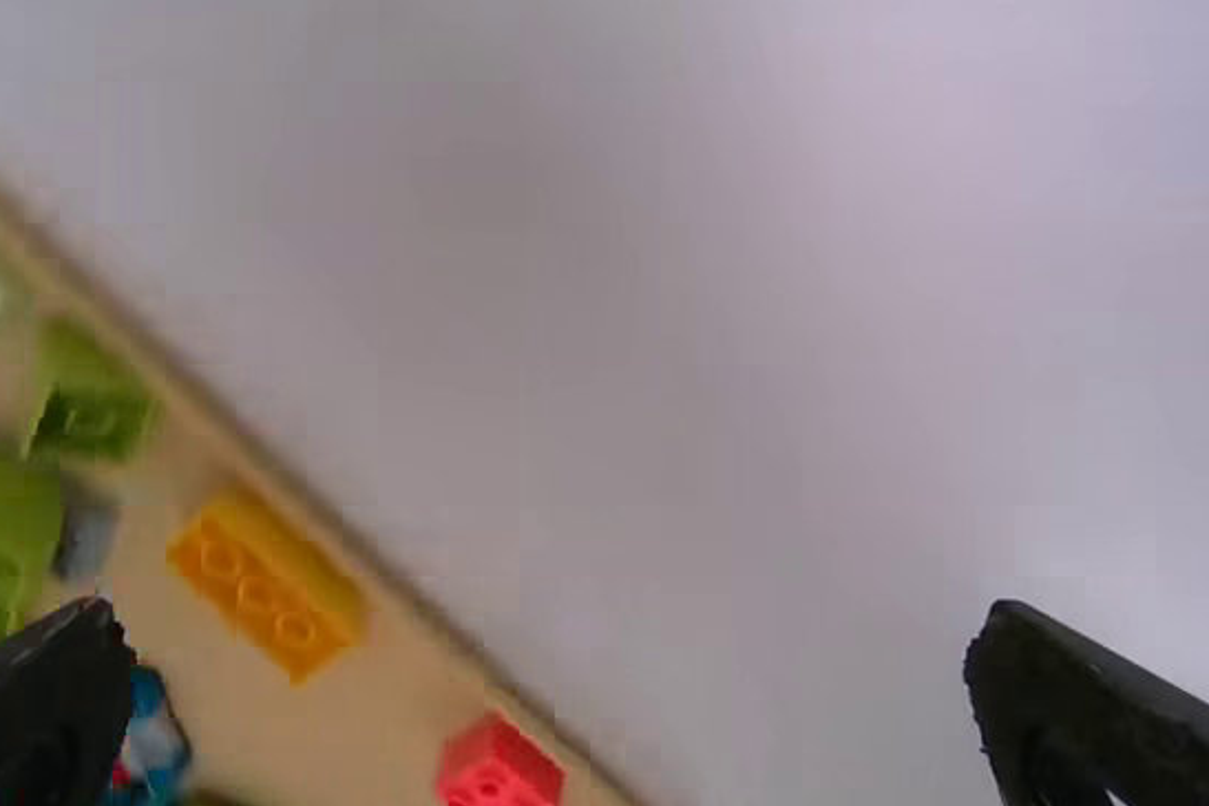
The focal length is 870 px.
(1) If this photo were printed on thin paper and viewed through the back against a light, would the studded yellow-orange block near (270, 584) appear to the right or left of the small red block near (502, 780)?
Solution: right
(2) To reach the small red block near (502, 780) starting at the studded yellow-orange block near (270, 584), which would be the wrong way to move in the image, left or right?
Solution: left
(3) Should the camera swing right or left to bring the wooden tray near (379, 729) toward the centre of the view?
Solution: left
